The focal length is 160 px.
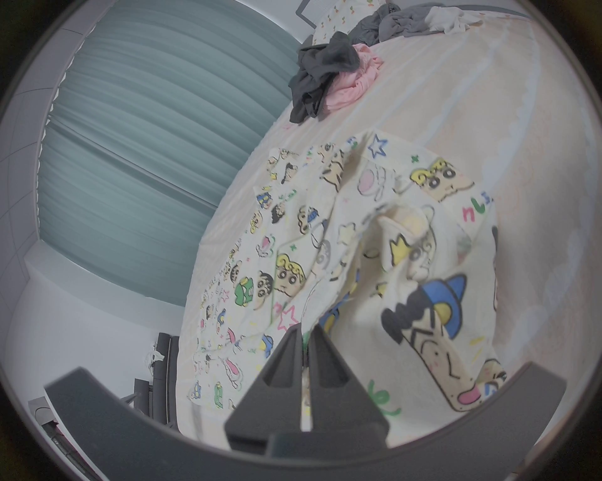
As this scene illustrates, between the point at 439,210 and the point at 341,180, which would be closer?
the point at 439,210

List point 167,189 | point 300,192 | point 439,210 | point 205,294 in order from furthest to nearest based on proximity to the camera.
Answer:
point 167,189 > point 205,294 > point 300,192 > point 439,210

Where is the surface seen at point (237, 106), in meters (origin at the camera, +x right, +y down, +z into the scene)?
(-0.511, -1.087, 1.034)

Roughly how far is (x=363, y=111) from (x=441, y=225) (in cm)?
22.9

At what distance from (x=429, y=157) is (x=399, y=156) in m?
0.027

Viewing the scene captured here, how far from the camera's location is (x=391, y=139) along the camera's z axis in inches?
4.92

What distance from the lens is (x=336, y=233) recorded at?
14.7 centimetres

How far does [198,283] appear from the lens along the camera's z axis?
0.670 m

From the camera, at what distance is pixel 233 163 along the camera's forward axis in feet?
4.222

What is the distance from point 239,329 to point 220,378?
0.093 metres

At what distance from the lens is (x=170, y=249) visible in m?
1.461

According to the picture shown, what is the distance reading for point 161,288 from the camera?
5.369ft

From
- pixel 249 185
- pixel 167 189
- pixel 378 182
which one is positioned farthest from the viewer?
pixel 167 189

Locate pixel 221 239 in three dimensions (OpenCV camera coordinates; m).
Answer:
(-0.302, -0.002, 0.581)

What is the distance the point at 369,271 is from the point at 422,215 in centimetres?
5.2

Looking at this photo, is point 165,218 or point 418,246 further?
point 165,218

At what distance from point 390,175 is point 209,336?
45.9 cm

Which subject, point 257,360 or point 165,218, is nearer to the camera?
point 257,360

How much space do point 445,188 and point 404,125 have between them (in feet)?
0.356

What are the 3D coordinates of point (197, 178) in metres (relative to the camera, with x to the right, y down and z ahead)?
(-0.914, -0.547, 1.233)

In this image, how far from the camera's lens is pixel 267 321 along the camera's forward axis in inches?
6.91

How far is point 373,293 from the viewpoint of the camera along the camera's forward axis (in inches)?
4.07

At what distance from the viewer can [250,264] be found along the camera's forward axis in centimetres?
27.5
